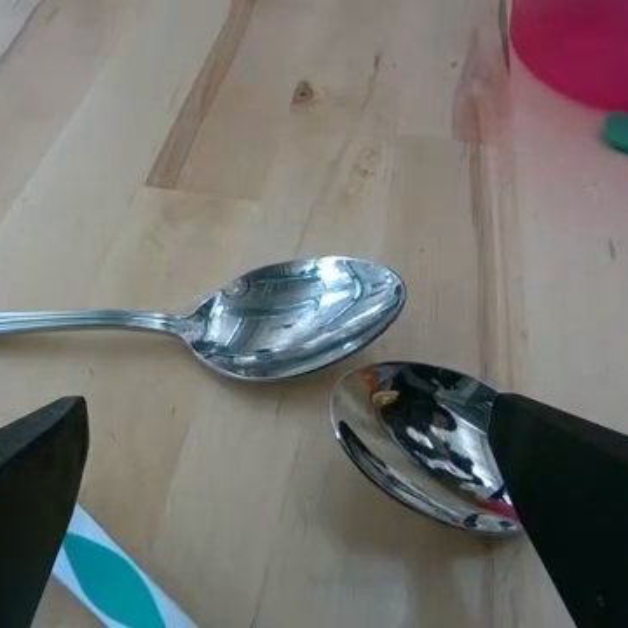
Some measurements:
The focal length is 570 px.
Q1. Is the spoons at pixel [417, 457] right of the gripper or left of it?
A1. right

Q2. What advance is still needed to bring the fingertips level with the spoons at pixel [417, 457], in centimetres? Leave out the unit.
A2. 1.4

